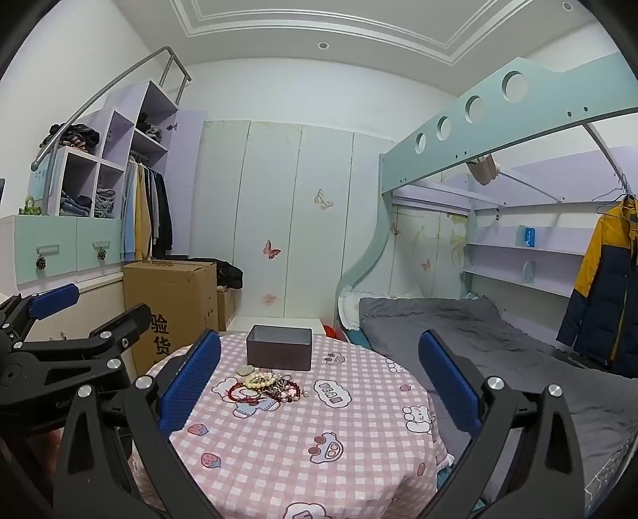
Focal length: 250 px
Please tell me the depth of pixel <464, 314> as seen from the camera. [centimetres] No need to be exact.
141 centimetres.
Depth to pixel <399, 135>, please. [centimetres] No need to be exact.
177 centimetres.
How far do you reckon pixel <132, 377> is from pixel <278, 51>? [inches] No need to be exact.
100 inches.
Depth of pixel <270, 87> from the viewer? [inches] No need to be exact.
63 inches.
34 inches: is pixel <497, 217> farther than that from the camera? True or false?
True.
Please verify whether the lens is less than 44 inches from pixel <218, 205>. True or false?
False.
